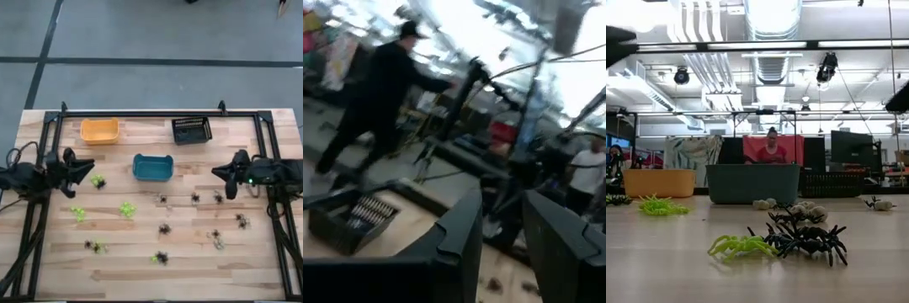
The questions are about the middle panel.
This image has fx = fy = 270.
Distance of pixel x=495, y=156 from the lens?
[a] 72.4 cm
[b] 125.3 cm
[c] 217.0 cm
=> b
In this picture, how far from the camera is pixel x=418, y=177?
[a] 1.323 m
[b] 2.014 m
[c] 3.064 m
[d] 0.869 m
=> a
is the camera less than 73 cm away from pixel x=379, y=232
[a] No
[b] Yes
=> b
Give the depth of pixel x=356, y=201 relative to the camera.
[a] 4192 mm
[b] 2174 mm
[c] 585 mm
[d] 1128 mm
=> c
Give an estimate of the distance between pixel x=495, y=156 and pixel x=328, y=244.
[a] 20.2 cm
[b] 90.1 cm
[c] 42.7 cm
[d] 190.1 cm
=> b
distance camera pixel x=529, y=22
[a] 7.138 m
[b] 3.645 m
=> b
